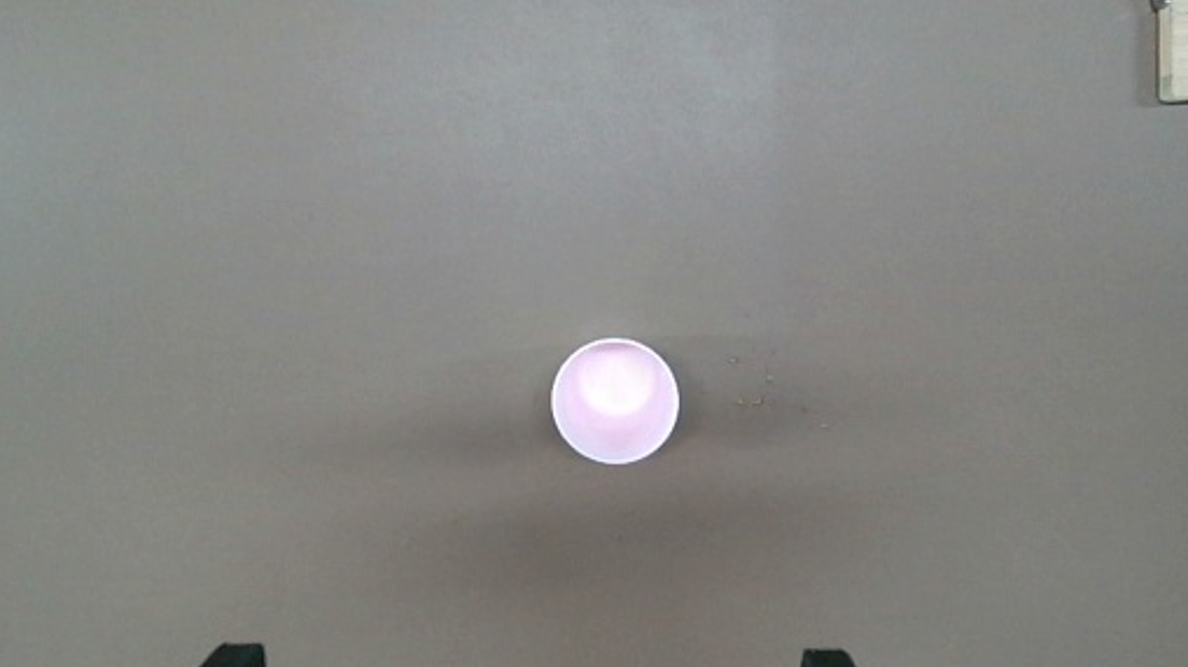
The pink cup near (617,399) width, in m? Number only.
0.080
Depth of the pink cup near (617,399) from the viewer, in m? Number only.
0.596
